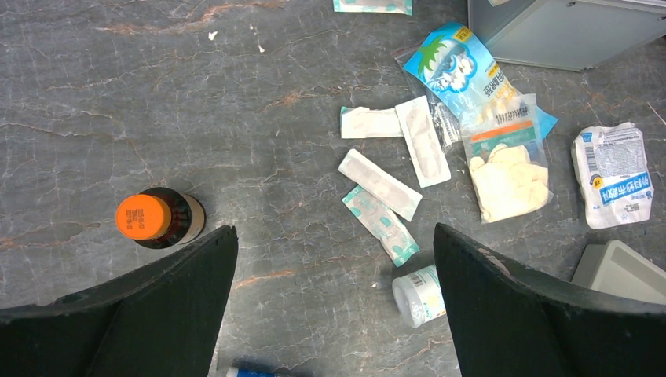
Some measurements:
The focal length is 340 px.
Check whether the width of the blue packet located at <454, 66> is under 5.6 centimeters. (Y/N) N
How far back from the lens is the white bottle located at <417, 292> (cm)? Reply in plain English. The white bottle located at <417, 292> is at a depth of 29.5 centimeters.
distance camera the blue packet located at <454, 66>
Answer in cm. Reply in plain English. From the lens, the blue packet located at <454, 66> is about 33.6 centimeters away.
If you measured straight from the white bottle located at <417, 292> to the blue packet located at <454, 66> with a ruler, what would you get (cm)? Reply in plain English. Measured point to point, the white bottle located at <417, 292> and the blue packet located at <454, 66> are 22.1 centimeters apart.
